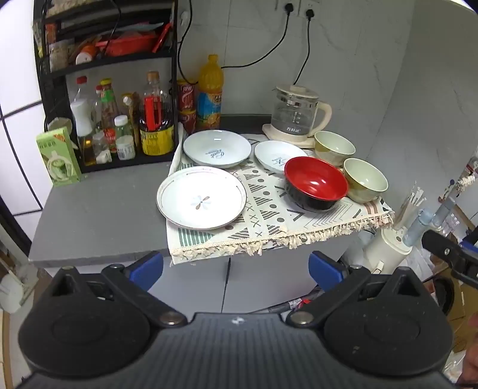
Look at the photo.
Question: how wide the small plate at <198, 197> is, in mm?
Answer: about 201 mm

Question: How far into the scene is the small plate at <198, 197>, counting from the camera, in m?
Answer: about 0.509 m

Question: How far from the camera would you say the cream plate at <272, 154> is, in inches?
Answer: about 26.8 in

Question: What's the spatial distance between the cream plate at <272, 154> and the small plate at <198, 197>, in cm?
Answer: about 30.0 cm

